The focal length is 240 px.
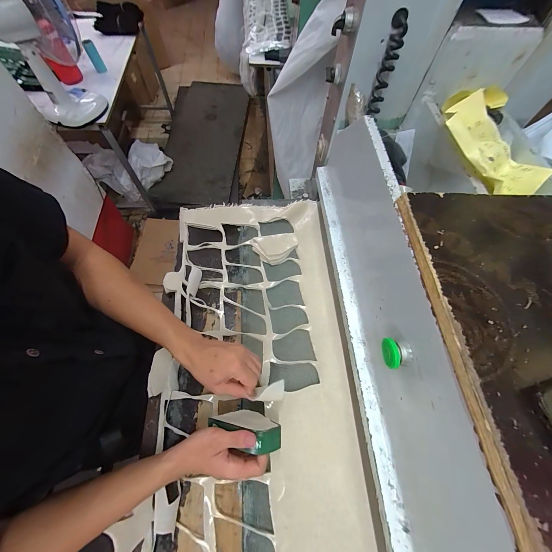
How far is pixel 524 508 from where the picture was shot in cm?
17.7

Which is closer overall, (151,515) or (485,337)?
(485,337)

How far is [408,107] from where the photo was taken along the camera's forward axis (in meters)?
0.53

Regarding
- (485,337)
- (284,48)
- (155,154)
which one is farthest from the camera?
(155,154)

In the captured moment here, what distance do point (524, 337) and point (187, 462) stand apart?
1.431 feet

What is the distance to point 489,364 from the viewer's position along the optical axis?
0.22m

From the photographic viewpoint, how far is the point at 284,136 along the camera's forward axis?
43.41 inches

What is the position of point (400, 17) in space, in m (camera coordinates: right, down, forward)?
(0.201, -0.416, 0.393)

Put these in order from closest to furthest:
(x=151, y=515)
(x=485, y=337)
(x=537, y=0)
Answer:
(x=485, y=337) < (x=151, y=515) < (x=537, y=0)

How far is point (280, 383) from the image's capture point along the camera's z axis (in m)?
0.38

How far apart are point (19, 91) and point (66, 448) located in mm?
1492

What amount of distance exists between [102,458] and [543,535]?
0.47m

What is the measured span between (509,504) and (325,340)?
0.35 metres

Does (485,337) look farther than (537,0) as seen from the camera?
No

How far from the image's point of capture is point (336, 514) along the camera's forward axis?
0.41 meters

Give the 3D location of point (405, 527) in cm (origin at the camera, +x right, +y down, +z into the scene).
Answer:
(17.5, 34.0, 33.0)

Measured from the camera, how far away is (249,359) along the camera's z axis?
0.39 m

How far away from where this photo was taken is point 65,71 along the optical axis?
1403 millimetres

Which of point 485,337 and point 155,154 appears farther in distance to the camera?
point 155,154

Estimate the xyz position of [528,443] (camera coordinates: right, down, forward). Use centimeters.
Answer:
(20.2, 13.4, 19.6)

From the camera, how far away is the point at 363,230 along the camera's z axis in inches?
25.58

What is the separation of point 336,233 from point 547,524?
463 mm

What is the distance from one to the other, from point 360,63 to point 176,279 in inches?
29.16
